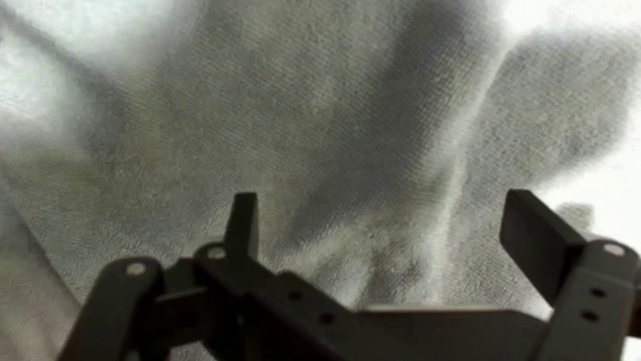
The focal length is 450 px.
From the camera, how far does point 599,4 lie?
0.502 feet

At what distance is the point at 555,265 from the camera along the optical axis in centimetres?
13.4

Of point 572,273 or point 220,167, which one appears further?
point 220,167

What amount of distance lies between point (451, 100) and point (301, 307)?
110 millimetres

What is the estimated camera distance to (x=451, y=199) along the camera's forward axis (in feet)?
0.621

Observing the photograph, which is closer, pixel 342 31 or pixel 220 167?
pixel 342 31

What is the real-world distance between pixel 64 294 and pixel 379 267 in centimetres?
16.3

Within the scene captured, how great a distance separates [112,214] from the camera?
0.680 feet

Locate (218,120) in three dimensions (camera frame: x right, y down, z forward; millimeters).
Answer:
(-42, -24, 183)

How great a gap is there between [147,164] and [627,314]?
172 mm

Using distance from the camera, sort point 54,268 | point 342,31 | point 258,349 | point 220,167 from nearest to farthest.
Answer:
1. point 258,349
2. point 342,31
3. point 220,167
4. point 54,268

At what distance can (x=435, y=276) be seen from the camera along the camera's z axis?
209 mm

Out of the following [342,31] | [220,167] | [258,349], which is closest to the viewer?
[258,349]

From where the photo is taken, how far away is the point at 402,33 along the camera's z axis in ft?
0.529

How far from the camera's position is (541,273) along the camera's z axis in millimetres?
141

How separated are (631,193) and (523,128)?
2.04 inches

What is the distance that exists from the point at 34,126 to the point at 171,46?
7.4 centimetres

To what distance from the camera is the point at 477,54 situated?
16.1 cm

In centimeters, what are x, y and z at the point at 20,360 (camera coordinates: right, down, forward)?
(-17.4, 10.4, 25.9)

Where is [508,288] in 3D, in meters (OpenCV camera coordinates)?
(0.084, 0.048, 0.209)

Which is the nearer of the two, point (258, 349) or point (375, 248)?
point (258, 349)

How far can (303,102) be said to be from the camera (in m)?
0.176

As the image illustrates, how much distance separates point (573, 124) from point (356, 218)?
0.090 metres
